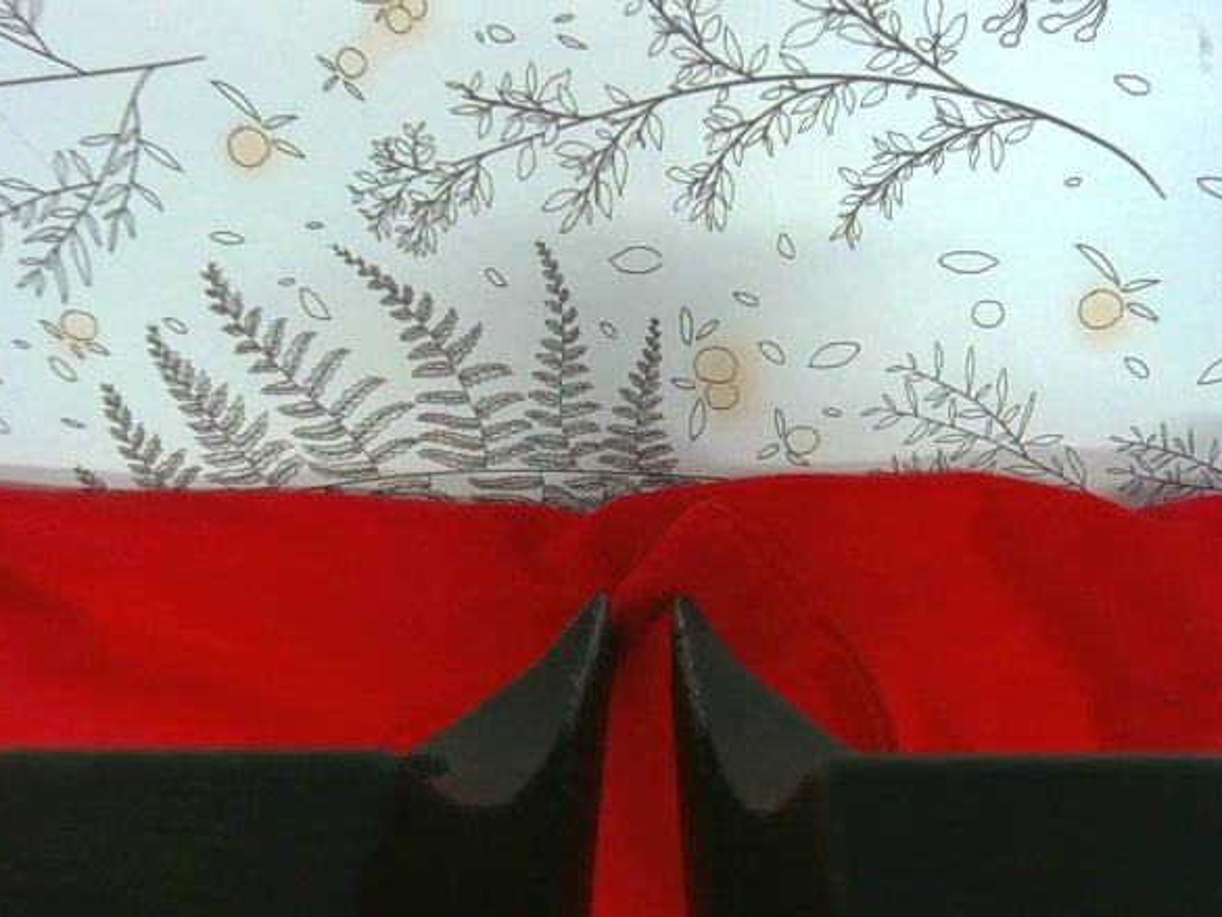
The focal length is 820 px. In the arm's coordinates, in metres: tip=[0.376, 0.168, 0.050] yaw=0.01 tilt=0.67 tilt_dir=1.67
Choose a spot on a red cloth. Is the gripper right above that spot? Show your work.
Red cloth: at (934, 615)
Spot straight below the gripper: (647, 579)
Gap right in the picture: about 0.060 m
Gap up in the picture: about -0.007 m
Picture right, in the arm's axes = (cos(yaw), sin(yaw)) = (cos(0.01), sin(0.01)) = (1.000, 0.010)
Picture up, in the arm's axes = (-sin(yaw), cos(yaw)) = (-0.010, 1.000)
Move = gap right * picture right + gap up * picture up = 0.060 * (1.000, 0.010) + (-0.007) * (-0.010, 1.000) = (0.060, -0.006) m
Goal = tip + move = (0.376, 0.168) + (0.060, -0.006) = (0.436, 0.162) m
Length of the move = sqrt(0.060^2 + (-0.006)^2) = 0.060 m
Lined up (within 0.02 m)? 0.060 >= 0.02, so no
